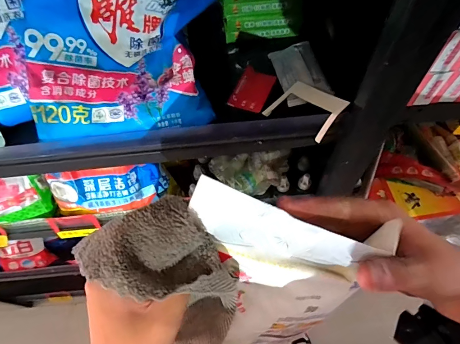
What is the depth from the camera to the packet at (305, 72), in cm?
50.9
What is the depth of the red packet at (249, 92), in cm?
50.8
